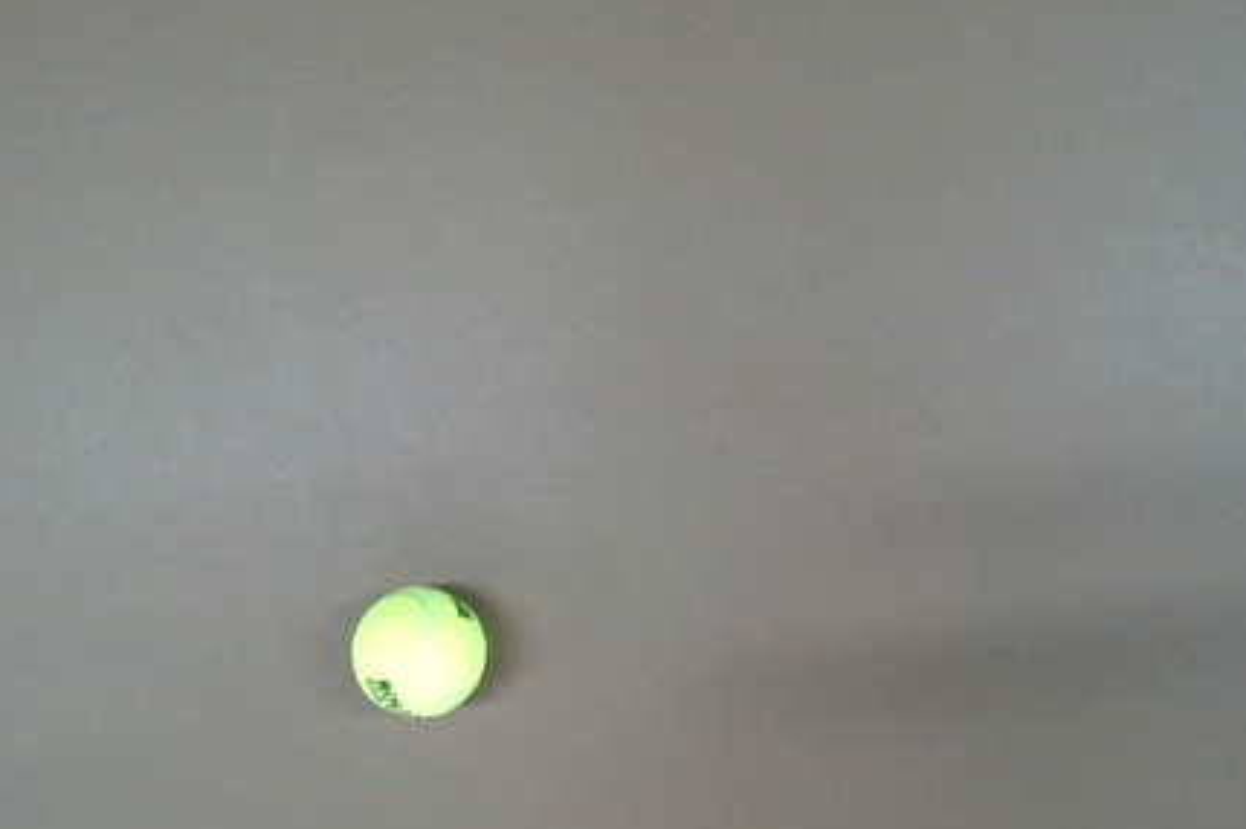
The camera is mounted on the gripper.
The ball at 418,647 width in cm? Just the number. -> 6.8
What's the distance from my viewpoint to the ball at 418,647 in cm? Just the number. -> 57.5
